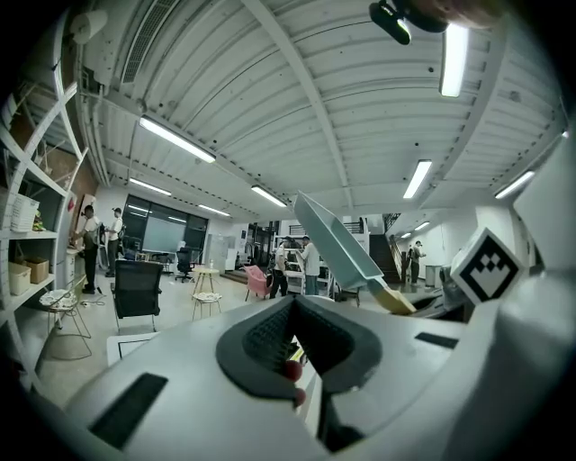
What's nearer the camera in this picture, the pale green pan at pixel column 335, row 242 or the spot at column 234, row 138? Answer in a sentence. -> Comparing how far the pale green pan at pixel column 335, row 242 and the spot at column 234, row 138 are from the camera, the nearer is the pale green pan at pixel column 335, row 242.
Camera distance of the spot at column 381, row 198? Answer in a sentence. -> The distance from the camera to the spot at column 381, row 198 is 129.4in.
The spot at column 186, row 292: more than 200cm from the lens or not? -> yes
